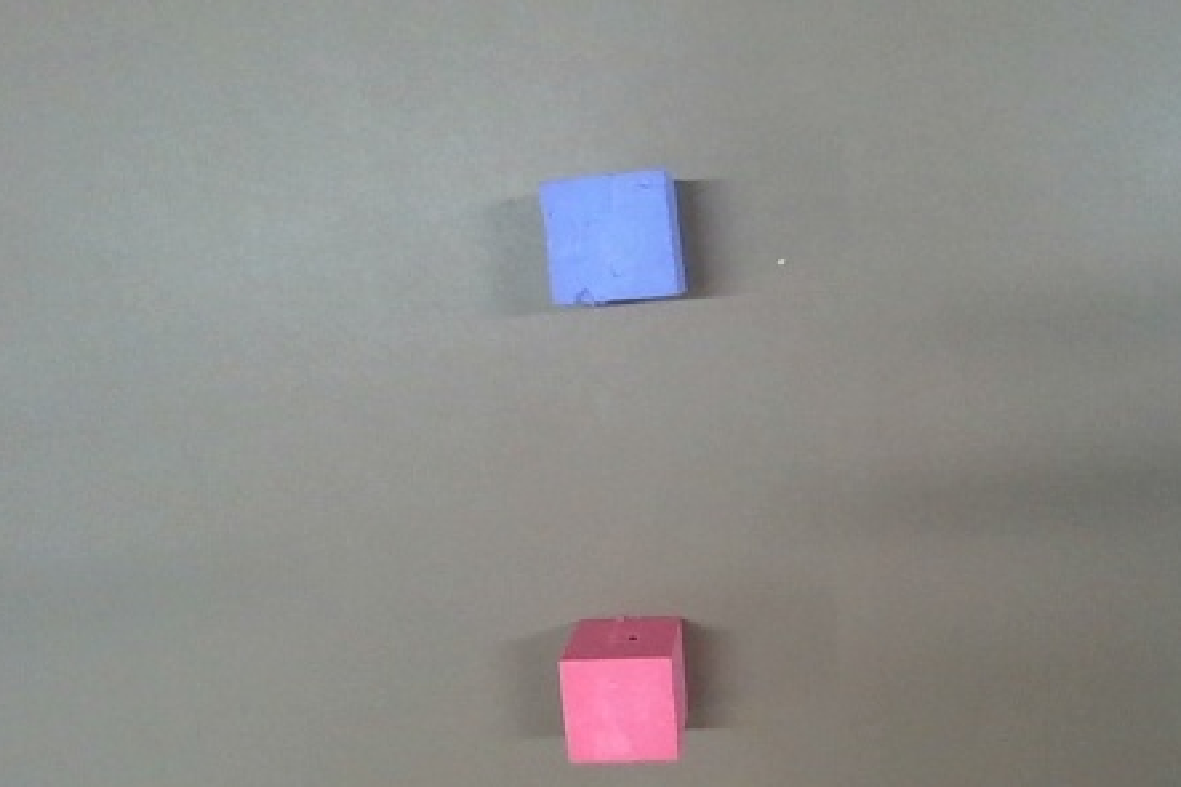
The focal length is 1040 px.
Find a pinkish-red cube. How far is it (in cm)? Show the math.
Location: (622, 662)
Endpoints: (622, 617), (622, 761)
Span in pixels = 761 - 617 = 144 px
True span ≈ 8.0 cm
Depth = focal length × true span / span in pixels = 1040 × 8.0 / 144 = 57.8 cm
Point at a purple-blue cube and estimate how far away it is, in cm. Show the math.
Location: (611, 228)
Endpoints: (548, 246), (677, 231)
Span in pixels = √((677 - 548)² + (246 - 231)²) = 130 px
True span ≈ 6.3 cm
Depth = focal length × true span / span in pixels = 1040 × 6.3 / 130 = 50.4 cm
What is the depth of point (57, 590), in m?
0.61
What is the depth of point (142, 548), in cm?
59.9
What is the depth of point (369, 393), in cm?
57.3
